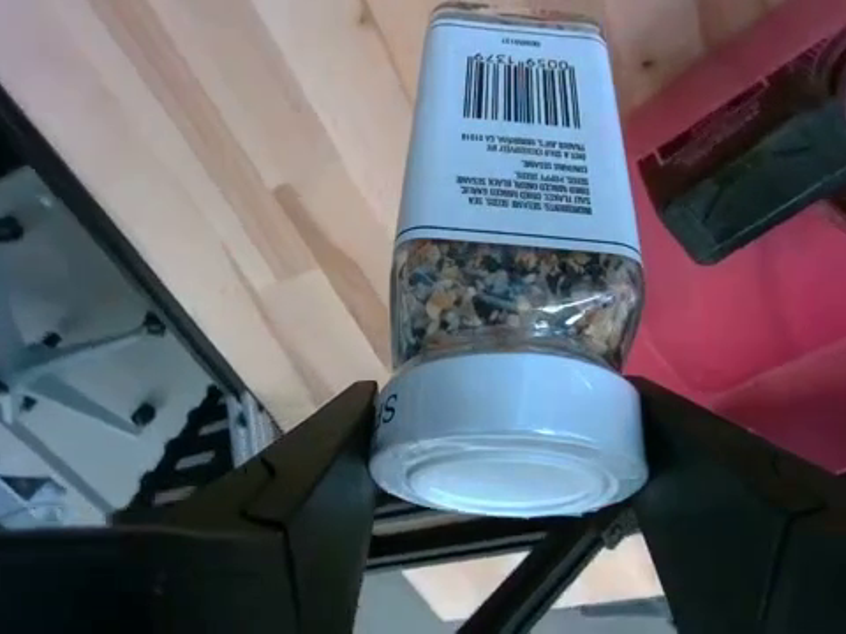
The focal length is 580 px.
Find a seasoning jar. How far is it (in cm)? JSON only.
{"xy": [506, 441], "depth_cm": 8.0}
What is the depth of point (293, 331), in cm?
34.2
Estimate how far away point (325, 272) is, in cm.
31.5
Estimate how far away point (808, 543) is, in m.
0.060
